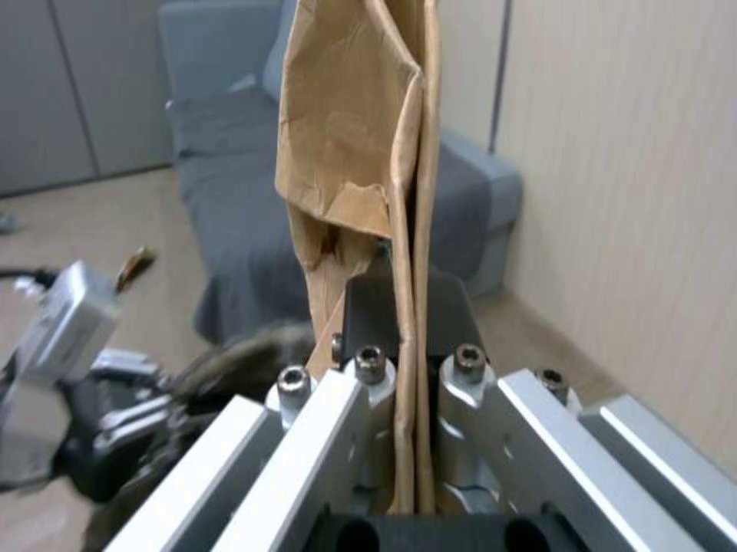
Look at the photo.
Does the gap between the lens and the point at <121, 343> exceed 0.46 m?
Answer:
Yes.
Does the gap between the lens and the point at <177, 33> exceed 0.7 m?
Answer:
Yes.
Does the gap between the lens and the point at <255, 93> exceed 0.9 m?
Answer:
Yes.
